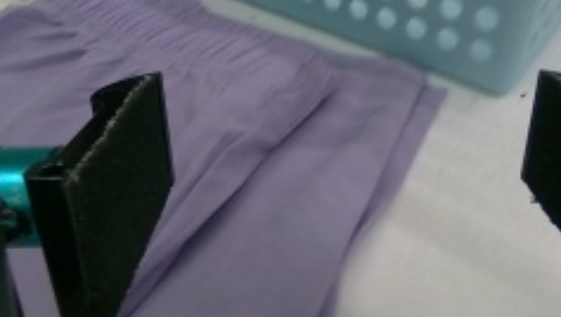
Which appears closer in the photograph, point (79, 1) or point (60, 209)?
point (60, 209)

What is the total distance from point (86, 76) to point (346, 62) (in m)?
0.122

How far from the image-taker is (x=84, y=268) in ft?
0.247

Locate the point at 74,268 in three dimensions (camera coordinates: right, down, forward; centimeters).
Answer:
(-2.9, 1.5, 7.5)

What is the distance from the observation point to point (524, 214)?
175mm

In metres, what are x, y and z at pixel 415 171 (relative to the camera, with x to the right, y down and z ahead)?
(0.051, 0.005, 0.193)

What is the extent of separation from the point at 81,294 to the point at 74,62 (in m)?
0.204

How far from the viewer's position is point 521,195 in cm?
18.0

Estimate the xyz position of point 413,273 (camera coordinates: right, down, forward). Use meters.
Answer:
(0.043, 0.037, 0.166)

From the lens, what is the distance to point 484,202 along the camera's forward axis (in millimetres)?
180

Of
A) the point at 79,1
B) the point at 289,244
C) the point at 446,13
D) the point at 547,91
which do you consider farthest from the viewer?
the point at 79,1

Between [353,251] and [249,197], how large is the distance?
0.042 meters

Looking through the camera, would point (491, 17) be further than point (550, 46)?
No

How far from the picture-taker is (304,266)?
16.8cm

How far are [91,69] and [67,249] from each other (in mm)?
192

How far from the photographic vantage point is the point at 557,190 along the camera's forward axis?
97mm

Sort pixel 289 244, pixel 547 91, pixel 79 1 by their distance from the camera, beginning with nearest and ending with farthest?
1. pixel 547 91
2. pixel 289 244
3. pixel 79 1

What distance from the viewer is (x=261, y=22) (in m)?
0.273

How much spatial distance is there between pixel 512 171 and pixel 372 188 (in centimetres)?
5.3

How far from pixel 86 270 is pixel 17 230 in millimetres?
13

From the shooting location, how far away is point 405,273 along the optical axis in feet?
0.544

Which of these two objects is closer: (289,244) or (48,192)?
(48,192)

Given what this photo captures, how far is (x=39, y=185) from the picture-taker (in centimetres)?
7.2
